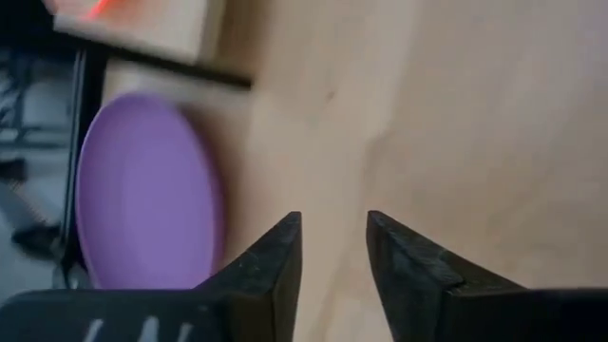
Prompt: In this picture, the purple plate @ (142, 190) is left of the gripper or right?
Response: left

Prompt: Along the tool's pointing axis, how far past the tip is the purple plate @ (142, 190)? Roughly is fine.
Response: 0.15 m

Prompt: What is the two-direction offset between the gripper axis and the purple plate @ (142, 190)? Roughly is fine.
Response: left: 0.15 m, down: 0.05 m

